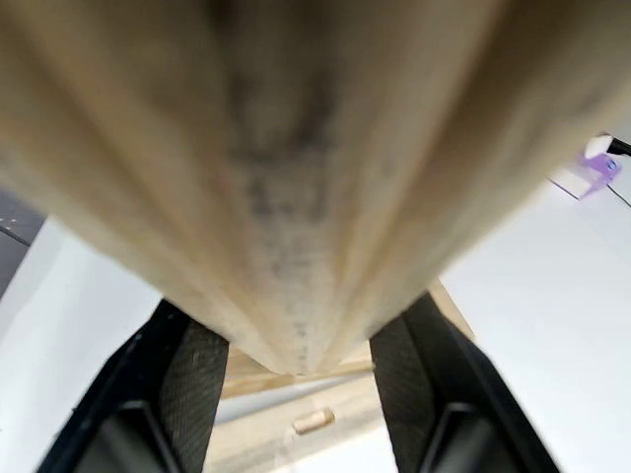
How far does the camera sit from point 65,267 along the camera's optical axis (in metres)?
0.248

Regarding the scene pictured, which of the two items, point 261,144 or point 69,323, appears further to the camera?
point 69,323

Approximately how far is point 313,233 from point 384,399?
0.184 ft

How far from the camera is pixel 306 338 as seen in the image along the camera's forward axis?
76 millimetres

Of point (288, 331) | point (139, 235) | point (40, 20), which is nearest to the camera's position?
point (40, 20)

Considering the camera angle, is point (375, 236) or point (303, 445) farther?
point (303, 445)

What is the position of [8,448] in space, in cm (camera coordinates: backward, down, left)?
(-16.6, 11.4, 17.6)

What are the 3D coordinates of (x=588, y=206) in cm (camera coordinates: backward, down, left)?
(-53.2, -8.2, -49.4)

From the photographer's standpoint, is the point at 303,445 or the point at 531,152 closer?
the point at 531,152

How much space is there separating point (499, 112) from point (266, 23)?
31 millimetres

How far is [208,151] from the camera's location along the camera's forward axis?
0.129 ft

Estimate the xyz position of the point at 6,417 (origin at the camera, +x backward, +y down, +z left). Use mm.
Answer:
(-176, 100, 185)

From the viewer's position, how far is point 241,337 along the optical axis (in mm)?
78

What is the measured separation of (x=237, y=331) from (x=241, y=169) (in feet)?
0.152

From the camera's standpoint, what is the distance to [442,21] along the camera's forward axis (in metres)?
0.033

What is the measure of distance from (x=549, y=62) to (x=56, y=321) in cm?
29.3

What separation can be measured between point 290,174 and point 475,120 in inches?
1.02

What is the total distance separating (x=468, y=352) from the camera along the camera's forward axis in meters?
0.062

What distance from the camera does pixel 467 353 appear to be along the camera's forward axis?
6.2cm

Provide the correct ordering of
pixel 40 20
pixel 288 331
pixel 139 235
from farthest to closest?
pixel 288 331 > pixel 139 235 > pixel 40 20

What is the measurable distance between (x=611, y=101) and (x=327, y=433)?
0.228m

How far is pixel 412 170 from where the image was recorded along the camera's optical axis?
0.044m

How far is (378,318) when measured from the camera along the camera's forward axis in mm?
73
